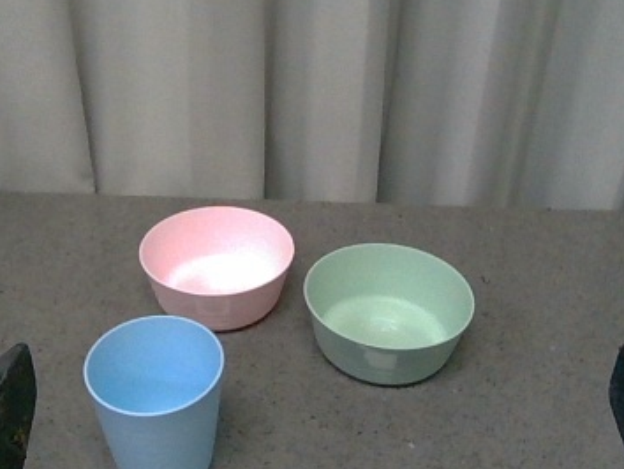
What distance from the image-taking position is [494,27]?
2.035ft

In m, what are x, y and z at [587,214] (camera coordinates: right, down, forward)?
(0.266, -0.020, 0.704)

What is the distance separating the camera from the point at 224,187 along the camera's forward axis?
0.698 meters

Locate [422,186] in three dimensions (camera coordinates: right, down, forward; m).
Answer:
(0.112, -0.051, 0.735)

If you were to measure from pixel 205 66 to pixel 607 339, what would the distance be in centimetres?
39.4

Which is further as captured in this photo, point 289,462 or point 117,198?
point 117,198

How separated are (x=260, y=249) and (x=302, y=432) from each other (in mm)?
178

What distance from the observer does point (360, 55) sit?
623 mm

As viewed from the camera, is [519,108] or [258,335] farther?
[519,108]

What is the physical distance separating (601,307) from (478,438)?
187mm

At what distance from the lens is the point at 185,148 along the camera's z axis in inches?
26.41

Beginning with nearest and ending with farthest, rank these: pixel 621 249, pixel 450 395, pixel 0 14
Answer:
pixel 450 395, pixel 0 14, pixel 621 249

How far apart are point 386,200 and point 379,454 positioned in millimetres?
352

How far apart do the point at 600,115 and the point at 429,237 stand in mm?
204

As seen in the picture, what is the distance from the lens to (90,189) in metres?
0.707

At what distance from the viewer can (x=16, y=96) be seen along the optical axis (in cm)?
62.4

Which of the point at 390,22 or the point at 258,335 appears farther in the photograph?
the point at 390,22

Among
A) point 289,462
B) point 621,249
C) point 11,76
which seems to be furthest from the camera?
point 621,249

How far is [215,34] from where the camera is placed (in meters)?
0.599

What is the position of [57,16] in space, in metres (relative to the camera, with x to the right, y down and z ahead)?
(-0.223, -0.191, 0.590)

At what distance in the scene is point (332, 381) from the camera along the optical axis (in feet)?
1.610

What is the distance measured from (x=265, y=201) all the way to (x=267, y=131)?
0.070m

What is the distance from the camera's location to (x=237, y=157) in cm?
68.0
